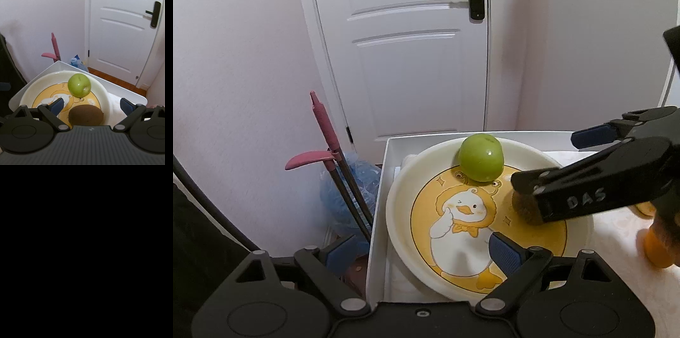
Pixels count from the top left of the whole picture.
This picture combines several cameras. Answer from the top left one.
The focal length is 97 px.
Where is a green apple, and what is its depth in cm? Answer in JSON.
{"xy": [79, 86], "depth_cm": 19.9}
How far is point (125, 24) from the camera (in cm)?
83.5
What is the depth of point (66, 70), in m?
0.271
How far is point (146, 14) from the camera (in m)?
0.656
